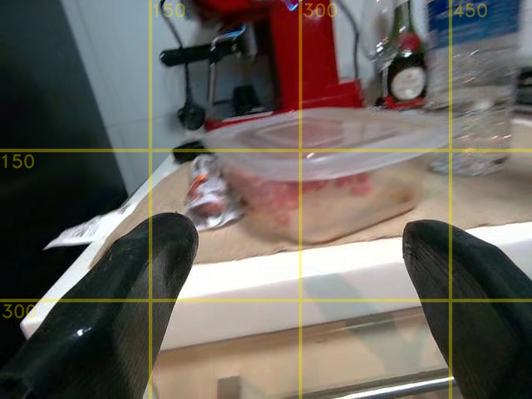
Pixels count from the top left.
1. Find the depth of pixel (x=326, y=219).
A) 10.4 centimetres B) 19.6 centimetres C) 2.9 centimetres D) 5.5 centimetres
B
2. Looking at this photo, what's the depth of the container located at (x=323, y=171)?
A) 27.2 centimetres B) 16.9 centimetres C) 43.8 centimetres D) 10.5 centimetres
B
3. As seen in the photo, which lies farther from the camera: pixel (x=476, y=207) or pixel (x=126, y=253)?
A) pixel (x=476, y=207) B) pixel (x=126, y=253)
A
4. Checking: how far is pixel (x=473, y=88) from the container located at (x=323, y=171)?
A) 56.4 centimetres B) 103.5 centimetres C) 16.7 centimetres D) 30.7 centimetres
C
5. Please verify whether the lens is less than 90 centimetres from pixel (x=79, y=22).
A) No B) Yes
B
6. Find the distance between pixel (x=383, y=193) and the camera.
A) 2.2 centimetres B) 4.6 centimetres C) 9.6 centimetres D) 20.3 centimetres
D
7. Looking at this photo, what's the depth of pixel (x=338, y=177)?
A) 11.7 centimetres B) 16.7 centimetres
B
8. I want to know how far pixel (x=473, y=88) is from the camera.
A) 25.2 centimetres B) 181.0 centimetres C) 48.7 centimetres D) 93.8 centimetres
A
